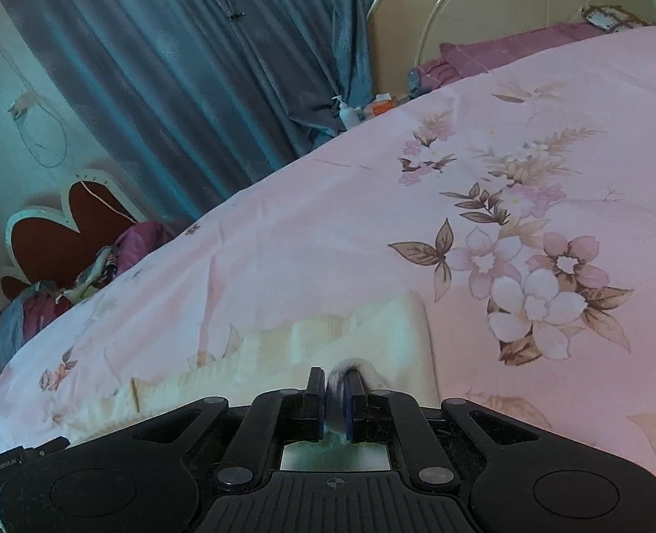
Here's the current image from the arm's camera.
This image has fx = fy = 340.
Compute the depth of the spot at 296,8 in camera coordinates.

The spot at 296,8 sits 1.1 m from the camera.

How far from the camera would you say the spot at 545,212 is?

In this image, the depth of the spot at 545,212 is roughly 0.2 m.

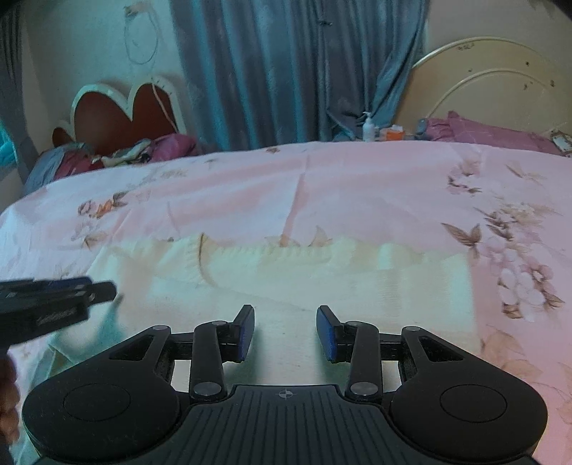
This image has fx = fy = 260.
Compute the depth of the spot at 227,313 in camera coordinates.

The spot at 227,313 sits 0.2 m from the camera.

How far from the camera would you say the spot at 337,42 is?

In this image, the depth of the spot at 337,42 is roughly 1.0 m.

